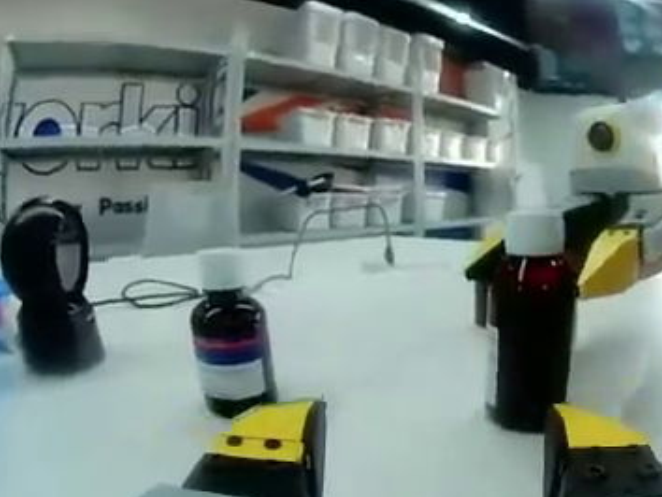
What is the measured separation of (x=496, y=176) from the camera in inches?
92.33

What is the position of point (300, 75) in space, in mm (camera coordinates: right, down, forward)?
(-162, -746, 1626)

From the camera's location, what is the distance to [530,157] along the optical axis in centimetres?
267.2

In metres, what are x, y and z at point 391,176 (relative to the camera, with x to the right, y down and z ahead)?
(0.300, -0.363, 1.965)

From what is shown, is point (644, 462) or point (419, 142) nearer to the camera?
point (644, 462)

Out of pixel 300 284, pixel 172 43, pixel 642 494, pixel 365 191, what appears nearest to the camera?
pixel 642 494

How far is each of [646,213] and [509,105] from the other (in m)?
2.488

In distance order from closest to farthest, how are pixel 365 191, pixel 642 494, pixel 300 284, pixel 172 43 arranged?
pixel 642 494
pixel 300 284
pixel 172 43
pixel 365 191

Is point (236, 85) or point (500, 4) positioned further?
point (500, 4)

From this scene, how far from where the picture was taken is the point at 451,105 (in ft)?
6.700

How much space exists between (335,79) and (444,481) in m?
1.785

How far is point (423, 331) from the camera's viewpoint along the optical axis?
14.05 inches

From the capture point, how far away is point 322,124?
5.386 ft

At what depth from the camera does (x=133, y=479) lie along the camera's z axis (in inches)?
5.93

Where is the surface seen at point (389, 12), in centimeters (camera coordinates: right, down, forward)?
(31.5, -157.8, 230.3)

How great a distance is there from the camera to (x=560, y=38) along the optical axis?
91.1 cm

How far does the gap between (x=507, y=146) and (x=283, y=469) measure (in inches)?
103.59

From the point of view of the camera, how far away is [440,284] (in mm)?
545

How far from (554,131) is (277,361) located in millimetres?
2969

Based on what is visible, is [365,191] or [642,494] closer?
[642,494]

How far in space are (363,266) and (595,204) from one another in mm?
517

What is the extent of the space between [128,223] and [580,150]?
65.04 inches

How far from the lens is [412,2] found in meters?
2.313
